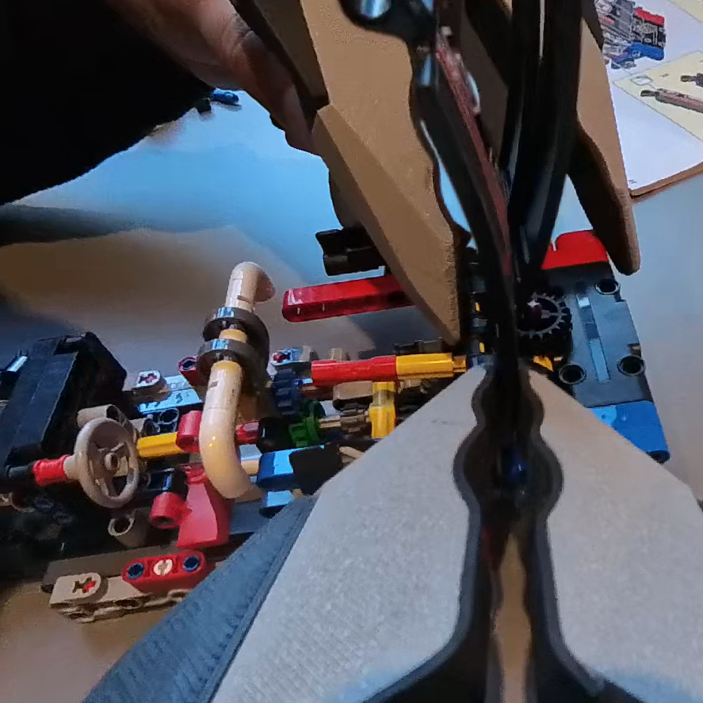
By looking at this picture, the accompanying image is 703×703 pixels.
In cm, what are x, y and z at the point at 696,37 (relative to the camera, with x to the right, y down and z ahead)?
(20.0, -18.1, 35.7)

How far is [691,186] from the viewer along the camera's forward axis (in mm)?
274

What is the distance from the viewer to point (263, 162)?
380 millimetres

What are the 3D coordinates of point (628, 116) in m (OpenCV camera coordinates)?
(0.143, -0.120, 0.319)

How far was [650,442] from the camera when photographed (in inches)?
5.48

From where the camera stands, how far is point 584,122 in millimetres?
183

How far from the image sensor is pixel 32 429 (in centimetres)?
19.7

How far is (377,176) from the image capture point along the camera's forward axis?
0.549 ft

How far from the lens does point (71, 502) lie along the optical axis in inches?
7.69

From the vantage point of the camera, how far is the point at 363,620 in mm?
75

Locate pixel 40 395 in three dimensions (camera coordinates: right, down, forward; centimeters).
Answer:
(-8.3, 1.5, 20.7)

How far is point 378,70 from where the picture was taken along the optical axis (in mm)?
172
